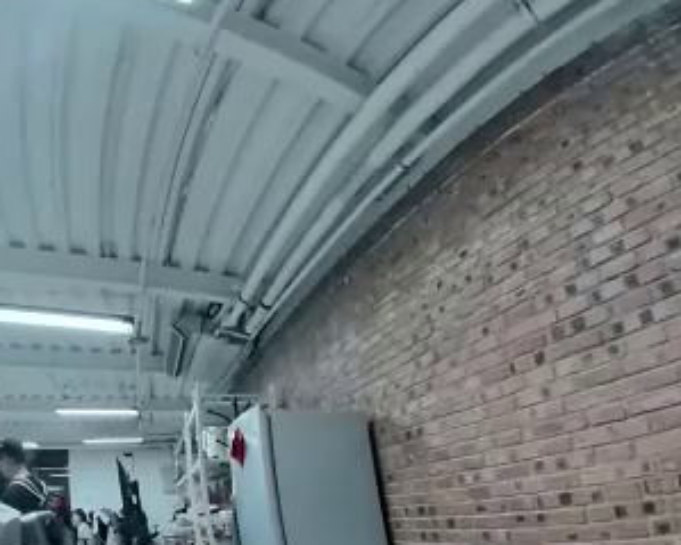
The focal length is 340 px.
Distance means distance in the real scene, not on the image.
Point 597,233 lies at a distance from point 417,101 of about 3 feet.
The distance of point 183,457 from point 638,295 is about 14 feet.
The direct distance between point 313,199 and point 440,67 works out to 3 feet.
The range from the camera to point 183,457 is 12 feet.
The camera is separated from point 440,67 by 5 feet.
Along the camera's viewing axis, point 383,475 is 5 feet out.
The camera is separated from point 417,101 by 5 feet.
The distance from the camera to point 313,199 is 6 feet.
